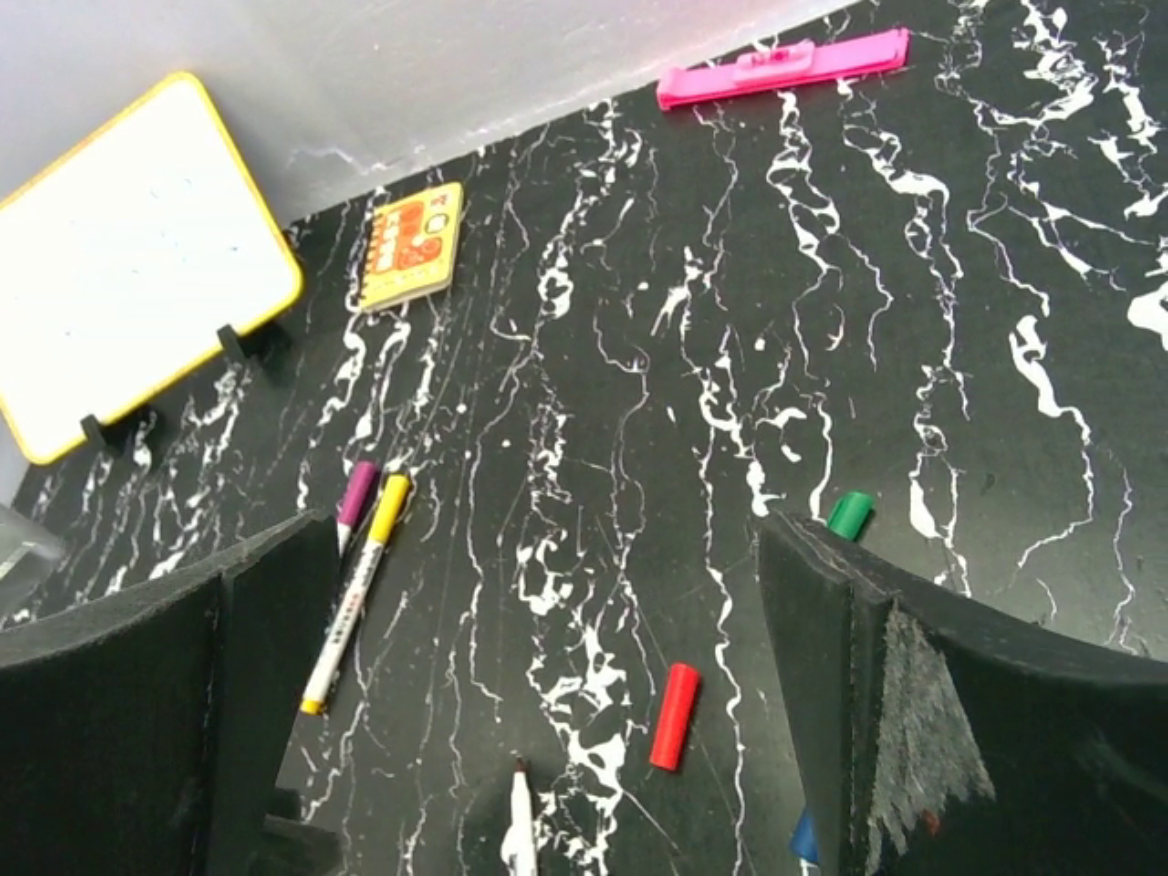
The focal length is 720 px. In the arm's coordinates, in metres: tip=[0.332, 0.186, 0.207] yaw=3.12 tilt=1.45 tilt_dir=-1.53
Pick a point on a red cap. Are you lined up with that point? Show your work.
Red cap: at (683, 676)
Going straight down, the gripper lands at: (771, 701)
Gap right in the image: about -0.032 m
Gap up in the image: about 0.011 m
Image right, in the arm's axes = (cos(yaw), sin(yaw)) = (cos(3.12), sin(3.12)) = (-1.000, 0.022)
Image up, in the arm's axes = (-sin(yaw), cos(yaw)) = (-0.022, -1.000)
Move = gap right * image right + gap up * image up = -0.032 * (-1.000, 0.022) + 0.011 * (-0.022, -1.000) = (0.032, -0.012) m
New position = tip + move = (0.332, 0.186) + (0.032, -0.012) = (0.364, 0.174) m
Distance to move = sqrt(0.032^2 + (-0.012)^2) = 0.034 m
Lined up (within 0.02 m)? 0.034 >= 0.02, so no
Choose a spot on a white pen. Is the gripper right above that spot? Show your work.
White pen: at (521, 834)
Going straight down, the gripper lands at: (771, 701)
Gap right in the image: about -0.114 m
Gap up in the image: about -0.044 m
Image right, in the arm's axes = (cos(yaw), sin(yaw)) = (cos(3.12), sin(3.12)) = (-1.000, 0.022)
Image up, in the arm's axes = (-sin(yaw), cos(yaw)) = (-0.022, -1.000)
Move = gap right * image right + gap up * image up = -0.114 * (-1.000, 0.022) + (-0.044) * (-0.022, -1.000) = (0.115, 0.041) m
New position = tip + move = (0.332, 0.186) + (0.115, 0.041) = (0.447, 0.227) m
Distance to move = sqrt(0.115^2 + 0.041^2) = 0.122 m
Lined up (within 0.02 m)? 0.122 >= 0.02, so no
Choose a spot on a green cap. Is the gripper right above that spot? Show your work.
Green cap: at (853, 506)
Going straight down, the gripper lands at: (771, 701)
Gap right in the image: about 0.049 m
Gap up in the image: about 0.073 m
Image right, in the arm's axes = (cos(yaw), sin(yaw)) = (cos(3.12), sin(3.12)) = (-1.000, 0.022)
Image up, in the arm's axes = (-sin(yaw), cos(yaw)) = (-0.022, -1.000)
Move = gap right * image right + gap up * image up = 0.049 * (-1.000, 0.022) + 0.073 * (-0.022, -1.000) = (-0.051, -0.072) m
New position = tip + move = (0.332, 0.186) + (-0.051, -0.072) = (0.281, 0.114) m
Distance to move = sqrt((-0.051)^2 + (-0.072)^2) = 0.088 m
Lined up (within 0.02 m)? 0.088 >= 0.02, so no
